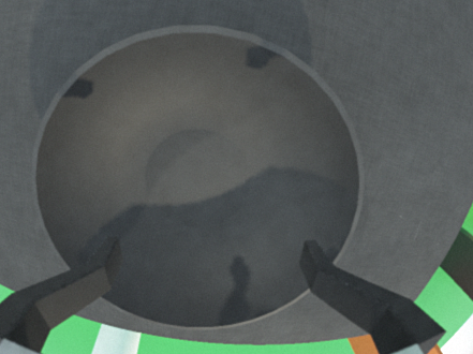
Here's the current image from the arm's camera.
move to pixel [252, 130] in tool frame	0.9 inches to the right, 1.2 inches up and 2.8 inches forward
alignment offset from the gripper axis to the bowl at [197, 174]	0.4 inches to the left and 0.1 inches up
tip-to-pixel [113, 181] offset	2.4 inches to the left, 0.1 inches up and 2.6 inches forward
end effector advance needed to reach the bowl	2.9 inches
